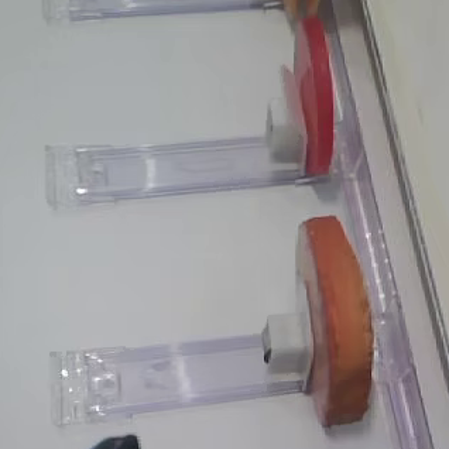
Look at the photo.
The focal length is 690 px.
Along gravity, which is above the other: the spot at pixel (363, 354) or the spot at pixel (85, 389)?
The spot at pixel (363, 354)
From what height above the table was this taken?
13.6 inches
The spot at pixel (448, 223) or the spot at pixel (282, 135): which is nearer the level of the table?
The spot at pixel (448, 223)
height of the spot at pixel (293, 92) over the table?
1.9 inches
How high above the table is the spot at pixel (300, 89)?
2.1 inches
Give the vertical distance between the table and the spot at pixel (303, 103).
2.0 inches
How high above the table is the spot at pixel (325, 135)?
2.3 inches
